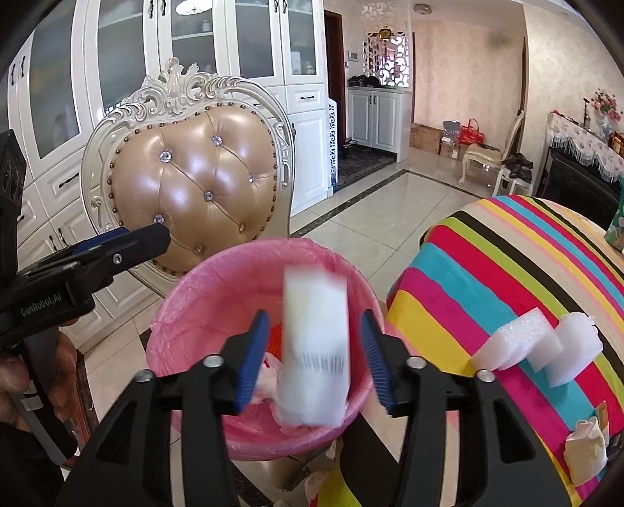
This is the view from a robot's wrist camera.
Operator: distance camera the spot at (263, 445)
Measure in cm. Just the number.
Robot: 13
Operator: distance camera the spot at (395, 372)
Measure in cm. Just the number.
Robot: 7
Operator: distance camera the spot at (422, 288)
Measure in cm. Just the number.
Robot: 28
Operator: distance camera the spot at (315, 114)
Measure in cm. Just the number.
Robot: 156
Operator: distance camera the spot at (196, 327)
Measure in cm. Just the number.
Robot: 28
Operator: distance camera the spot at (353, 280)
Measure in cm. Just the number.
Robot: 26
